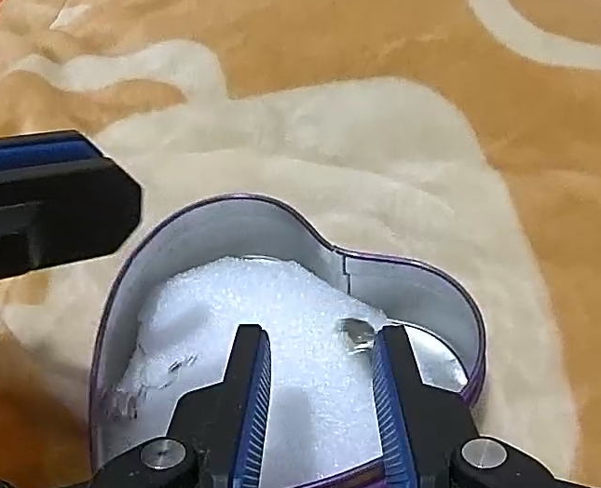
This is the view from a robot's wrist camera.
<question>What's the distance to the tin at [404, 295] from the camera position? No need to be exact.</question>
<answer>approx. 15 centimetres</answer>
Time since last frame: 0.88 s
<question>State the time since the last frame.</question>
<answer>The time since the last frame is 0.88 s.</answer>
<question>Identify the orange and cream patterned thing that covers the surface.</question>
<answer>It is a soft piece of fabric, like a blanket.</answer>
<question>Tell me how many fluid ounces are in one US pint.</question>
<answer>16 US fluid ounces</answer>
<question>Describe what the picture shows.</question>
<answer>A gripper with black and blue fingers reaches over an open heart-shaped tin holding a white, foam-like material, set on an orange and cream fabric, with another black and blue object at the left.</answer>
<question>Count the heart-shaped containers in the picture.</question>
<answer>There is one heart-shaped container.</answer>
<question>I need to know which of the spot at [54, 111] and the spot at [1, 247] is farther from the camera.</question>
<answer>the spot at [54, 111]</answer>
